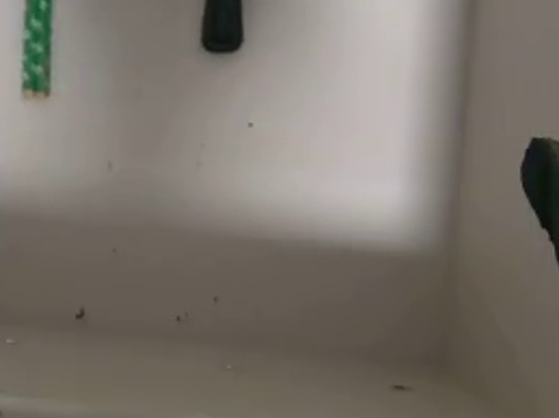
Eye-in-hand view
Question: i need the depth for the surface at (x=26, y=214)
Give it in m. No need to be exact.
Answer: 0.36 metres

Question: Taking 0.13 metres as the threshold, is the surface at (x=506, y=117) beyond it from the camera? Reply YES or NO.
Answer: YES

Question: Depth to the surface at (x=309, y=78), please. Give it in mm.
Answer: 363 millimetres

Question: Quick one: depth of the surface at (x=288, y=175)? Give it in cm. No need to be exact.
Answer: 37 centimetres

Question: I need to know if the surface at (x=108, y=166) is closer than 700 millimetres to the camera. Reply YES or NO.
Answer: YES

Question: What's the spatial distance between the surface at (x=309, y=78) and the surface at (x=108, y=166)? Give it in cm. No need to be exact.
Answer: 11 centimetres

